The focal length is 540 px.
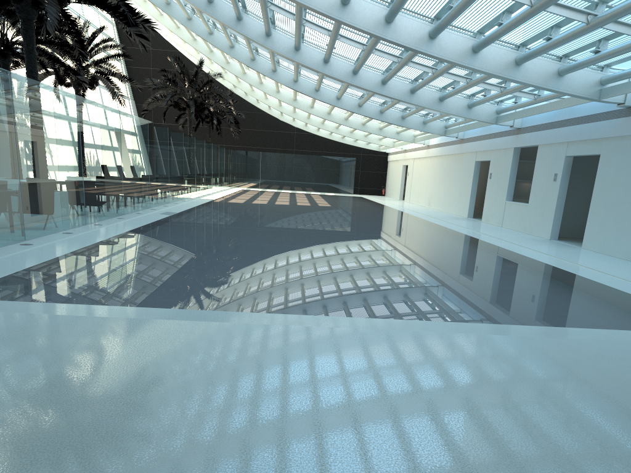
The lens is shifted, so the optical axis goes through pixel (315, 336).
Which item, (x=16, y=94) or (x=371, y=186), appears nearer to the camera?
(x=16, y=94)

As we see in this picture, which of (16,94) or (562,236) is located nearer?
(16,94)

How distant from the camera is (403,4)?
9737 millimetres

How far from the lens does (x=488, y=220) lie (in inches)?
786

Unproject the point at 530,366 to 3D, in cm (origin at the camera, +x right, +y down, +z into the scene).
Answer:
(177, 24, 442)

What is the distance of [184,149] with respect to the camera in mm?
22360

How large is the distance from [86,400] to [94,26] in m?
37.7

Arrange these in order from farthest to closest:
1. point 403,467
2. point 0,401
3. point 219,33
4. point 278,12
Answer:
1. point 219,33
2. point 278,12
3. point 0,401
4. point 403,467

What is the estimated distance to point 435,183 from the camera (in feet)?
90.7

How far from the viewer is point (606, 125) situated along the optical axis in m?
12.6

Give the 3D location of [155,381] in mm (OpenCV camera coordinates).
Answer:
(-1080, 305, 3627)

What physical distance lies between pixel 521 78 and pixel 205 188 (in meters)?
19.9

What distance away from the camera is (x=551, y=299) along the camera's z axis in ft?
24.2

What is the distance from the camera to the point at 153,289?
6.47 meters

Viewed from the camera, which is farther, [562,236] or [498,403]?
[562,236]

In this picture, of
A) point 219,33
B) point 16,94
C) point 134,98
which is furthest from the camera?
point 134,98

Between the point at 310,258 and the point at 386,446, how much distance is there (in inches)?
272

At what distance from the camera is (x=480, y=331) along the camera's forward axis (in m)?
5.47

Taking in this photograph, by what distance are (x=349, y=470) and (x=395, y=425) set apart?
0.63m

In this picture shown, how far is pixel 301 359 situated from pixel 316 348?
12.1 inches

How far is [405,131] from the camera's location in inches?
1134

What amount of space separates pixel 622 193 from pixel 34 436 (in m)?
12.9

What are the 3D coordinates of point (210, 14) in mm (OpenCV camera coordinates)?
(-3151, -9660, 16111)
